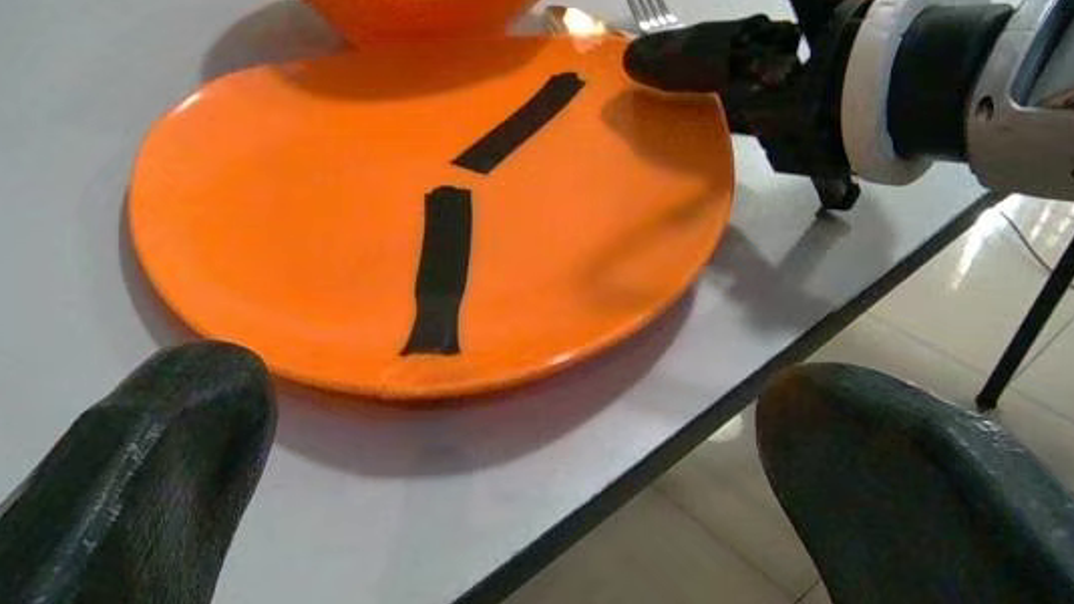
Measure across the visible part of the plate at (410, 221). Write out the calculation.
Real size ≈ 21.5 cm
Endpoints: (132, 240), (730, 201)
Size in the image = √((730 - 132)² + (240 - 201)²) = 599 px
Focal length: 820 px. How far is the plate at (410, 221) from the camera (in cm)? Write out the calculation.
Distance = focal length × real size / size in the image = 820 × 21.5 / 599 = 29.4 cm
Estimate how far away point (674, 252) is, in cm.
28.2
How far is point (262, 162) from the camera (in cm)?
33.7
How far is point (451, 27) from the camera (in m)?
0.390
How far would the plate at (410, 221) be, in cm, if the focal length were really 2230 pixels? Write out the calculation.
Distance = focal length × real size / size in the image = 2230 × 21.5 / 599 = 80.0 cm
